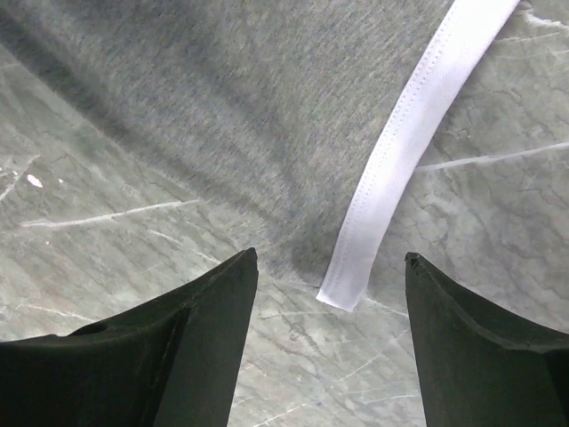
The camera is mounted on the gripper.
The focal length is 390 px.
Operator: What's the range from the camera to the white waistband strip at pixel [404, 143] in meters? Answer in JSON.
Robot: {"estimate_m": 0.165}
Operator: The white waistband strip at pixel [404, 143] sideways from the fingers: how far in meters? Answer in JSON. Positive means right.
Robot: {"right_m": 0.032}
